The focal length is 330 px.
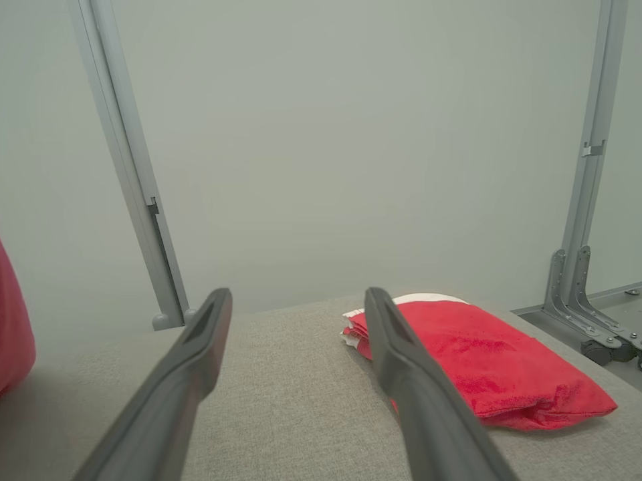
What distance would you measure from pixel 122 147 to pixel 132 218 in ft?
0.44

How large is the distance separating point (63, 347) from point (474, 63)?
1.06 metres

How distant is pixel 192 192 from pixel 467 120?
58.6 centimetres

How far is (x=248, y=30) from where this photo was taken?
598 millimetres

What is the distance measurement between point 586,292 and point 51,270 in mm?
1273

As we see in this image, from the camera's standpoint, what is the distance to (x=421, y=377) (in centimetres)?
7.3

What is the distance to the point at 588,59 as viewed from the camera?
748mm

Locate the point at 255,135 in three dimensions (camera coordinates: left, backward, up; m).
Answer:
(0.129, -0.649, 0.202)

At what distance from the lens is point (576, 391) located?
0.759 feet

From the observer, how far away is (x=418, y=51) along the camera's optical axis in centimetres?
67.3

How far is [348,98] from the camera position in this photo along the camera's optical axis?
0.67 meters

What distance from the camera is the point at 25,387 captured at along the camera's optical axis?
30.1 centimetres

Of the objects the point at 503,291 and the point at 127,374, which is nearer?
the point at 127,374

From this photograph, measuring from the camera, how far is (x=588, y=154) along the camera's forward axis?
80.5 centimetres

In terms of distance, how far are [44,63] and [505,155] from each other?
918mm

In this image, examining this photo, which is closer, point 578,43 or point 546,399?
point 546,399

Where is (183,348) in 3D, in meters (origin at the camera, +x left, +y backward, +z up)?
(0.033, -0.075, -0.026)

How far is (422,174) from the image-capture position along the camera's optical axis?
74.6 cm

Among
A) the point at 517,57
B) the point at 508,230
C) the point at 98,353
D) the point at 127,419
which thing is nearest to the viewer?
the point at 127,419

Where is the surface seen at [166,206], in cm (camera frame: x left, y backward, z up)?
(31.0, -64.6, 6.8)

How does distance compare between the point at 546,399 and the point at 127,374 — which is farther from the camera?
the point at 127,374

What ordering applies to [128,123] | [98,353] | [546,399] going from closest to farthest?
[546,399] < [98,353] < [128,123]

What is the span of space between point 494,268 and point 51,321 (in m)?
1.04
